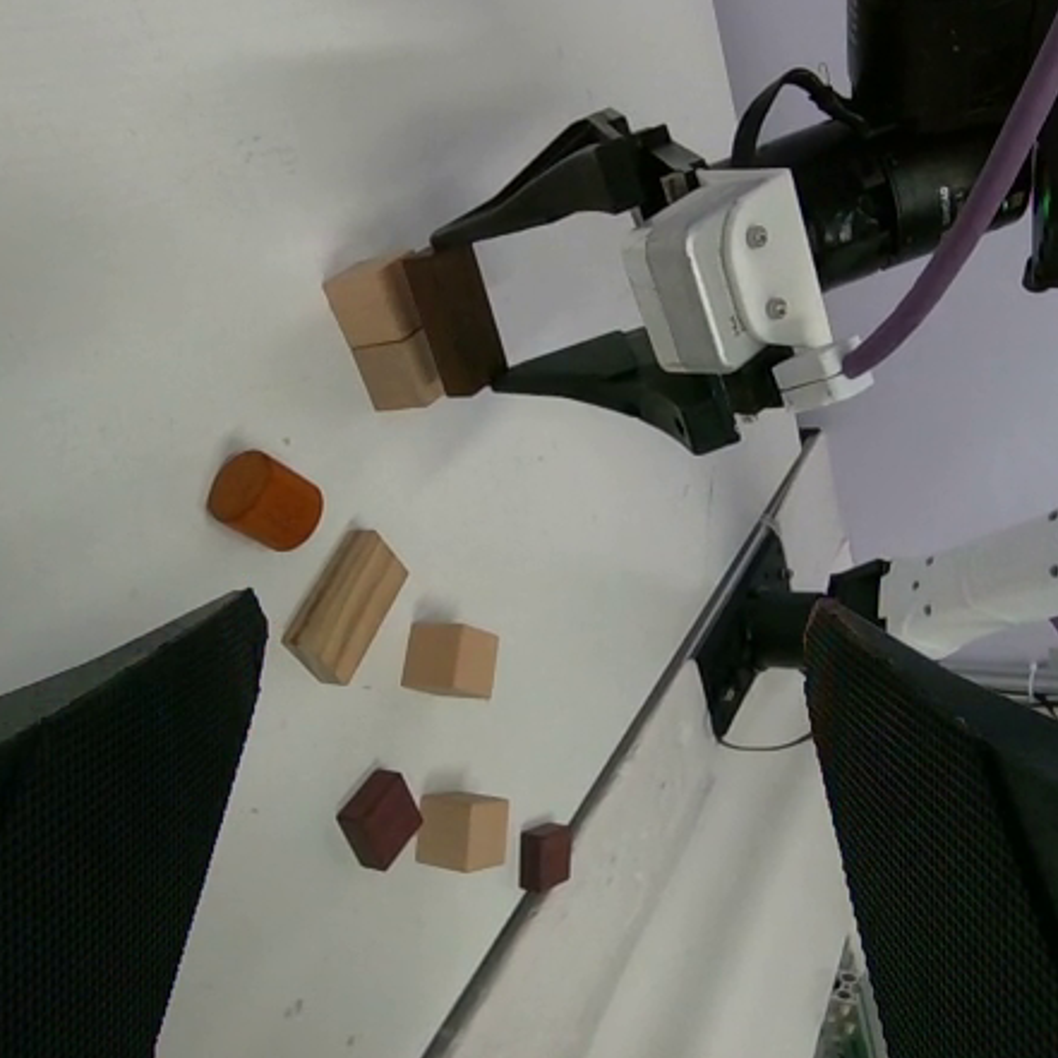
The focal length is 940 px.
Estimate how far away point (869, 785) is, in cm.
11.4
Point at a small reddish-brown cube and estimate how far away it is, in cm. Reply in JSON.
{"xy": [380, 819], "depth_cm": 39.2}
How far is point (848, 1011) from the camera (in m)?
0.98
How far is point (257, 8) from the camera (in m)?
0.37
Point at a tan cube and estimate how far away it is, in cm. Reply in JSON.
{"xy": [464, 836], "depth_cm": 42.1}
